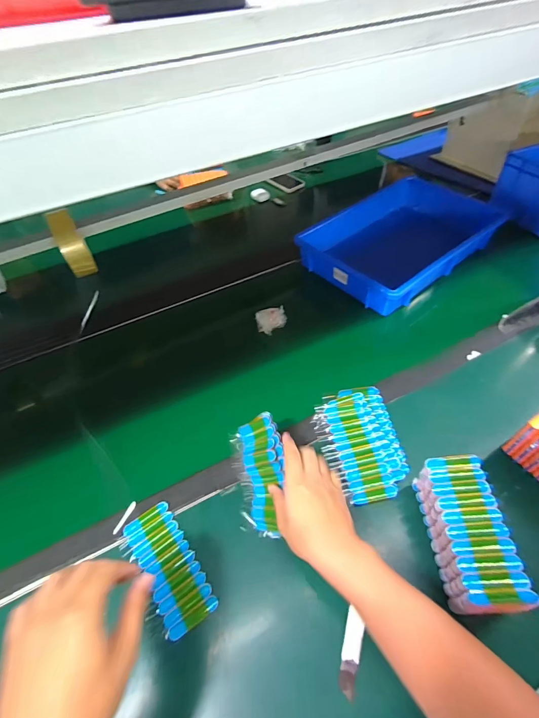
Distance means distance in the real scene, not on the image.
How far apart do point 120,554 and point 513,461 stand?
57.3 cm

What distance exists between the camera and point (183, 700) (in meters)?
0.416

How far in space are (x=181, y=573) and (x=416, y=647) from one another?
0.276 m

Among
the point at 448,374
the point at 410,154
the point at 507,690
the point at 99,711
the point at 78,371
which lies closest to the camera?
the point at 99,711

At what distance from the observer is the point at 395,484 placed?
47.9 cm

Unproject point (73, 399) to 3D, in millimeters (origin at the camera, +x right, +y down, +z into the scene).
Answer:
(-513, 105, 881)

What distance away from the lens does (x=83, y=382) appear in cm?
89.2

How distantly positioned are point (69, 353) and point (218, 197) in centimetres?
65.2

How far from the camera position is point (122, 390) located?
967 millimetres

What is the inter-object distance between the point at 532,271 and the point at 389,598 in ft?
2.639

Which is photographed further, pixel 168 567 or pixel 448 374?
pixel 448 374

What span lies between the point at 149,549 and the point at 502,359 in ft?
2.170

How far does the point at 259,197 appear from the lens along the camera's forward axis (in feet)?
3.551

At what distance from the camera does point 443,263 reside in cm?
73.3

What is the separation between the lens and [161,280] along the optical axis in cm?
117.0

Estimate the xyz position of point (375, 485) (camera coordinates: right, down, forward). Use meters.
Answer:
(0.149, 0.178, 0.474)

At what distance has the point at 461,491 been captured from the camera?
40.3cm

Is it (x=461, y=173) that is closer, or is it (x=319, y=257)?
(x=319, y=257)

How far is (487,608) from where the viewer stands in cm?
33.3

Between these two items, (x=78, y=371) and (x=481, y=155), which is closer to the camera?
(x=78, y=371)

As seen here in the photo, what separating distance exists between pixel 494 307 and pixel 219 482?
70.9cm

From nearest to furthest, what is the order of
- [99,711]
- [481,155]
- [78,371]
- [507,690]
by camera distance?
[99,711]
[507,690]
[78,371]
[481,155]

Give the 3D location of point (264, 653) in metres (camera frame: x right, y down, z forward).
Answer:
(-0.006, 0.343, 0.392)
